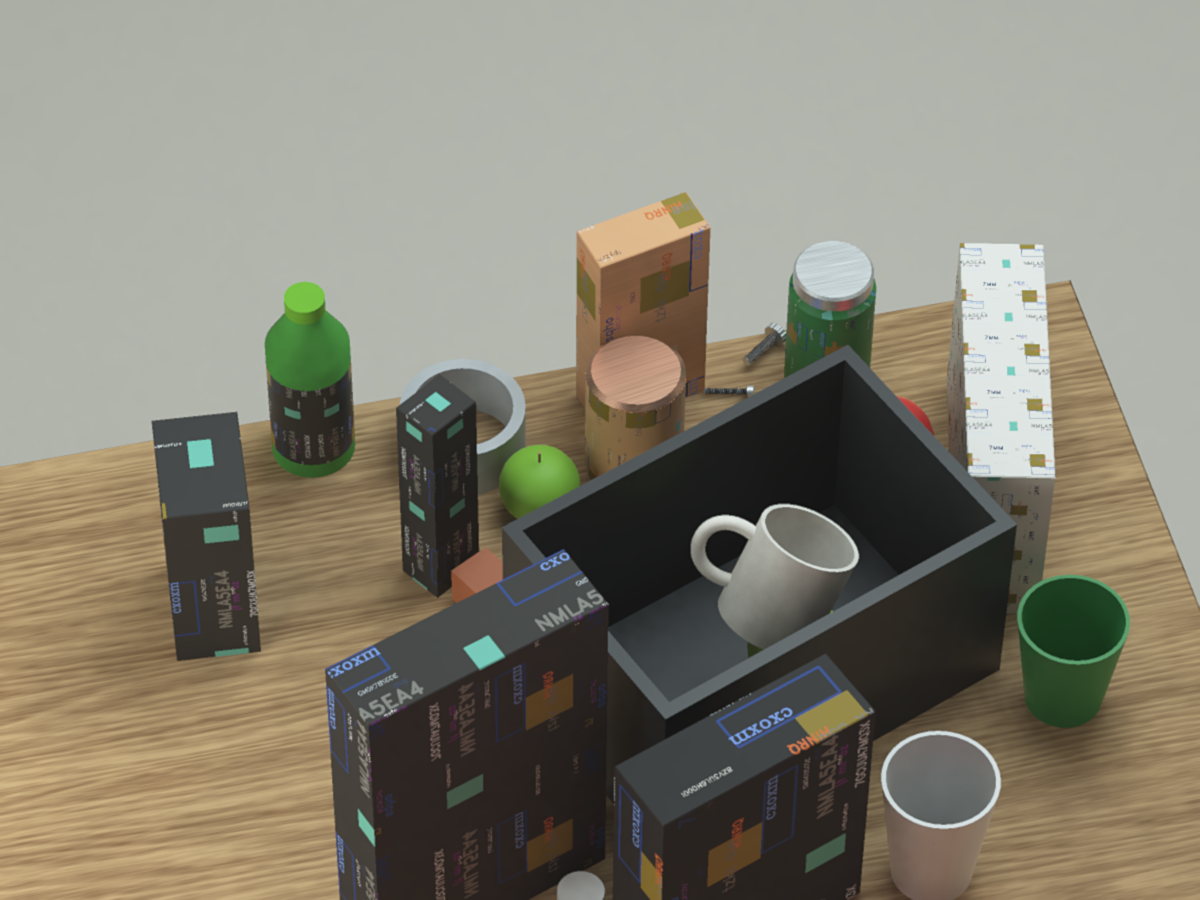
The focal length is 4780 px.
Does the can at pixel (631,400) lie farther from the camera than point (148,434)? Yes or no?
No.
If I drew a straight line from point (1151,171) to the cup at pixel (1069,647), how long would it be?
Roughly 1.32 metres.
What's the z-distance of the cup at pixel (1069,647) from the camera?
3.46 metres from the camera.
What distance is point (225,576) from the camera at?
Depth: 3.41 metres.
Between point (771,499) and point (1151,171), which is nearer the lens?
I'd say point (771,499).
